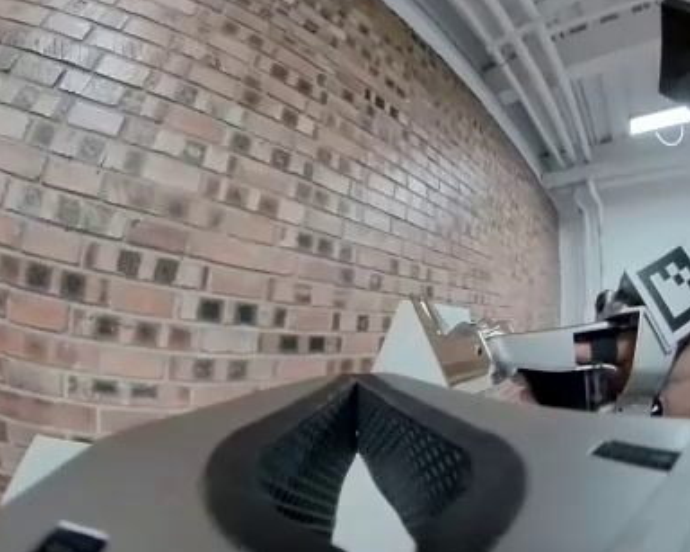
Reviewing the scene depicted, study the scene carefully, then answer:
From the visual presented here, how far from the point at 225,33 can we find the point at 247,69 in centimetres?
11.4

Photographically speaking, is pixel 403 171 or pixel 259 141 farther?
pixel 403 171

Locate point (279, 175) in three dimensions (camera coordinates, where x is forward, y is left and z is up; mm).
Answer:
(582, 151, 229)

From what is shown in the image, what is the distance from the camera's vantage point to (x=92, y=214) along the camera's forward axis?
35.8 cm

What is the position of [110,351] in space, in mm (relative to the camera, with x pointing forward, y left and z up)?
(387, 409, -146)

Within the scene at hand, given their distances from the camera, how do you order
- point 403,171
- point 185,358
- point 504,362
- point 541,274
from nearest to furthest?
1. point 504,362
2. point 185,358
3. point 403,171
4. point 541,274

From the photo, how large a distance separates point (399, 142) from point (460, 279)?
0.599 meters

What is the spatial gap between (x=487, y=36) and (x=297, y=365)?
5.567ft

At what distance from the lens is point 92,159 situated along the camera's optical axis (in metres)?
0.345

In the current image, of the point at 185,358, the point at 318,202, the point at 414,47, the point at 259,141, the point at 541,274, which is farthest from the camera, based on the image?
the point at 541,274

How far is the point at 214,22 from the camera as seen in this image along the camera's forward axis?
441 millimetres

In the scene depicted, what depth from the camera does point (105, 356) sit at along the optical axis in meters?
0.381

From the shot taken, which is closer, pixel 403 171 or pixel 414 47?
pixel 403 171

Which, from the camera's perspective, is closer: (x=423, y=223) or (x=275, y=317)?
(x=275, y=317)

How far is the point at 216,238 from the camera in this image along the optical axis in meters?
0.503

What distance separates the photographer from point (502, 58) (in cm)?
108.8

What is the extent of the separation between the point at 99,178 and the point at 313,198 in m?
0.458

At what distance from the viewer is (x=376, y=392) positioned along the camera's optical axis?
0.099m

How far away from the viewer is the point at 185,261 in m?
0.469

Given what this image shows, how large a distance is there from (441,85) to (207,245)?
1226 millimetres

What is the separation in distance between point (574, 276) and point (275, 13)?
324.3cm

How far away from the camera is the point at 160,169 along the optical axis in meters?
0.426

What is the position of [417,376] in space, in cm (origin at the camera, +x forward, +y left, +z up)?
(45.9, -12.6, -17.7)
